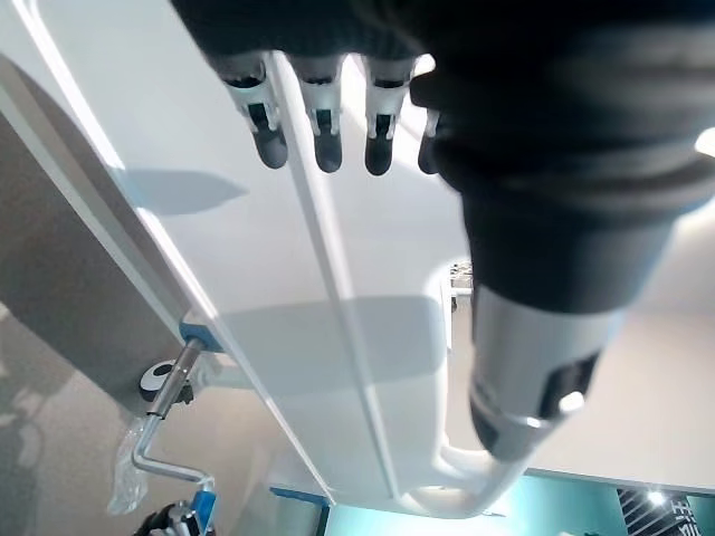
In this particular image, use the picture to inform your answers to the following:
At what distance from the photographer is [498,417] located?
0.320ft

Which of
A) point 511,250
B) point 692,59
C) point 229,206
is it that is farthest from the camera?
point 229,206

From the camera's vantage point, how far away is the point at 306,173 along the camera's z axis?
7.84 inches

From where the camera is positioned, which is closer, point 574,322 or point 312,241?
point 574,322

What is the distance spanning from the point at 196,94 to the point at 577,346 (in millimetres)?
207

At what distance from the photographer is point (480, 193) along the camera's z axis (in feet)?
0.20

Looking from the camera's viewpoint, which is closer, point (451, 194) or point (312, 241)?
point (451, 194)

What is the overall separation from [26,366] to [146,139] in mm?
630

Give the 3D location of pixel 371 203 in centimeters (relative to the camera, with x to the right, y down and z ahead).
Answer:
(0.4, -4.9, 20.5)

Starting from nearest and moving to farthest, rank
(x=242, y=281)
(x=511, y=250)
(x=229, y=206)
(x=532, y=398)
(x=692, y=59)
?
(x=692, y=59) → (x=511, y=250) → (x=532, y=398) → (x=229, y=206) → (x=242, y=281)

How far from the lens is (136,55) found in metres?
0.18

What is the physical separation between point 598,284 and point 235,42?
8.8 cm

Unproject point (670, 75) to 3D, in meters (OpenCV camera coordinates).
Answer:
(0.039, -0.027, 0.044)

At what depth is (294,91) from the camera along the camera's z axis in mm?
170

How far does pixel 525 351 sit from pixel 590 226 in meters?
0.03

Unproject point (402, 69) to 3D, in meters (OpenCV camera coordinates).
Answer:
(0.012, -0.071, 0.115)

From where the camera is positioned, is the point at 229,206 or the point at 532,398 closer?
the point at 532,398

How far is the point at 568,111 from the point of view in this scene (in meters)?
0.05

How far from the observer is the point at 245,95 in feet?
0.39

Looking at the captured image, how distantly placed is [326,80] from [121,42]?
5.05 inches

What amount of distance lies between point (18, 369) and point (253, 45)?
2.550 feet

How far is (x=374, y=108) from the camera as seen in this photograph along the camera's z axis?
14.0cm

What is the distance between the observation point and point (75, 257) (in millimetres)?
654
